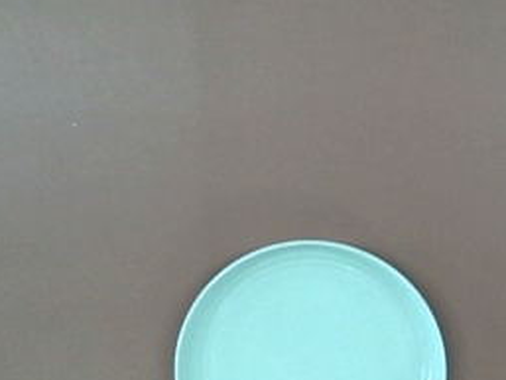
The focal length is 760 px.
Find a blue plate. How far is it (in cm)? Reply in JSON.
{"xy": [310, 371], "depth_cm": 57.8}
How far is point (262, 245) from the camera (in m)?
0.569
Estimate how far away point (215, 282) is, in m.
0.550
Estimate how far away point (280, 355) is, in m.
0.576
